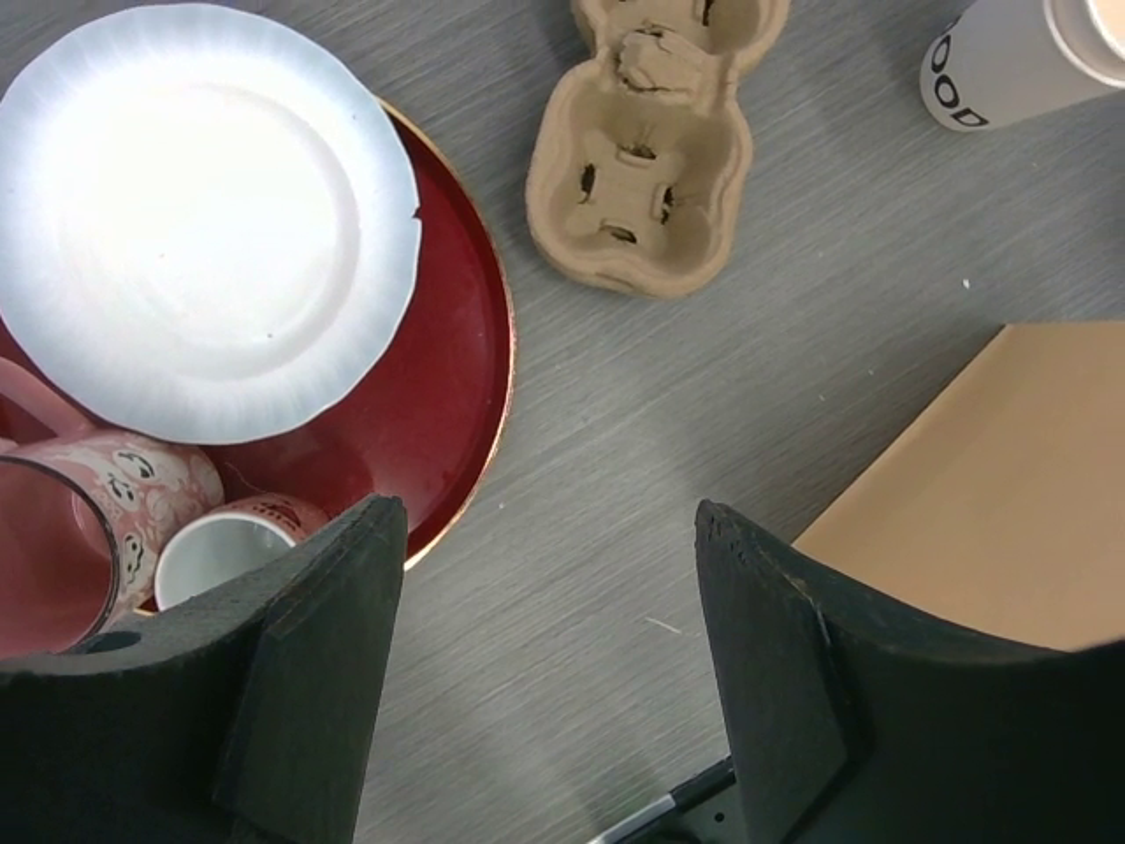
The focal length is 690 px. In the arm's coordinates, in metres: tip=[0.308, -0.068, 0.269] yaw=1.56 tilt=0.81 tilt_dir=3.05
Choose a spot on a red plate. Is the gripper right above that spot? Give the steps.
Red plate: pixel (412, 435)
Going straight down, the gripper lands at: (517, 424)
Error right in the picture ≈ -0.060 m
Error up in the picture ≈ -0.006 m
Picture right, in the arm's axes = (cos(yaw), sin(yaw)) = (cos(1.56), sin(1.56)) = (0.011, 1.000)
Picture up, in the arm's axes = (-sin(yaw), cos(yaw)) = (-1.000, 0.011)
Move = error right × picture right + error up × picture up = -0.060 × (0.011, 1.000) + (-0.006) × (-1.000, 0.011) = (0.005, -0.060) m
Target = tip + move = (0.308, -0.068) + (0.005, -0.060) = (0.313, -0.128) m
Length of the move = √(0.005² + (-0.060)²) = 0.060 m
Lined up (within 0.02 m)? 0.060 ≥ 0.02, so no
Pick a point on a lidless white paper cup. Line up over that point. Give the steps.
Lidless white paper cup: pixel (1013, 60)
Going straight down, the gripper lands at: (517, 424)
Error right in the picture ≈ 0.235 m
Error up in the picture ≈ 0.179 m
Picture right, in the arm's axes = (cos(yaw), sin(yaw)) = (cos(1.56), sin(1.56)) = (0.011, 1.000)
Picture up, in the arm's axes = (-sin(yaw), cos(yaw)) = (-1.000, 0.011)
Move = error right × picture right + error up × picture up = 0.235 × (0.011, 1.000) + 0.179 × (-1.000, 0.011) = (-0.176, 0.237) m
Target = tip + move = (0.308, -0.068) + (-0.176, 0.237) = (0.132, 0.169) m
Length of the move = √((-0.176)² + 0.237²) = 0.295 m
Lined up to begin with (within 0.02 m)? 0.295 ≥ 0.02, so no
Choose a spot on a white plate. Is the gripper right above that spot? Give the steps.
White plate: pixel (213, 232)
Going straight down, the gripper lands at: (517, 424)
Error right in the picture ≈ -0.158 m
Error up in the picture ≈ 0.102 m
Picture right, in the arm's axes = (cos(yaw), sin(yaw)) = (cos(1.56), sin(1.56)) = (0.011, 1.000)
Picture up, in the arm's axes = (-sin(yaw), cos(yaw)) = (-1.000, 0.011)
Move = error right × picture right + error up × picture up = -0.158 × (0.011, 1.000) + 0.102 × (-1.000, 0.011) = (-0.104, -0.157) m
Target = tip + move = (0.308, -0.068) + (-0.104, -0.157) = (0.204, -0.225) m
Length of the move = √((-0.104)² + (-0.157)²) = 0.188 m
Lined up (within 0.02 m)? 0.188 ≥ 0.02, so no
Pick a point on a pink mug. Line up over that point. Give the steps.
Pink mug: pixel (95, 500)
Going straight down, the gripper lands at: (517, 424)
Error right in the picture ≈ -0.170 m
Error up in the picture ≈ -0.020 m
Picture right, in the arm's axes = (cos(yaw), sin(yaw)) = (cos(1.56), sin(1.56)) = (0.011, 1.000)
Picture up, in the arm's axes = (-sin(yaw), cos(yaw)) = (-1.000, 0.011)
Move = error right × picture right + error up × picture up = -0.170 × (0.011, 1.000) + (-0.020) × (-1.000, 0.011) = (0.018, -0.170) m
Target = tip + move = (0.308, -0.068) + (0.018, -0.170) = (0.326, -0.238) m
Length of the move = √(0.018² + (-0.170)²) = 0.171 m
Lined up to begin with (within 0.02 m)? 0.171 ≥ 0.02, so no
